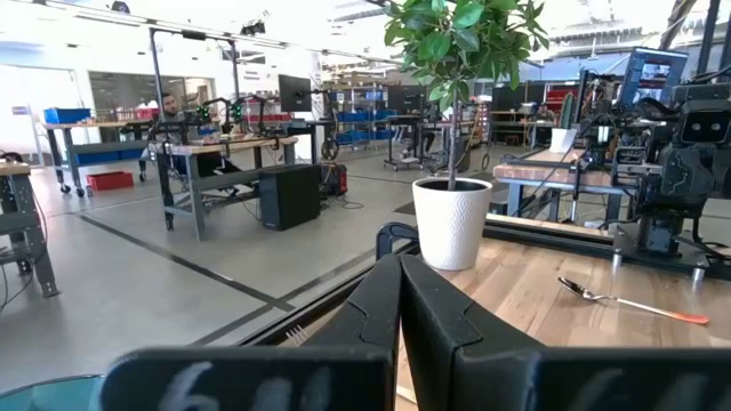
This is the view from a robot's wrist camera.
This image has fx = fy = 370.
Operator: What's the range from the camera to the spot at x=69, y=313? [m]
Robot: The spot at x=69, y=313 sits about 2.23 m away.
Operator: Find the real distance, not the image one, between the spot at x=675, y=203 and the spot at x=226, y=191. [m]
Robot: It comes to 4.23 m.
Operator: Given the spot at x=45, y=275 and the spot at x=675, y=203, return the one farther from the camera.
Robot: The spot at x=45, y=275 lies farther out.
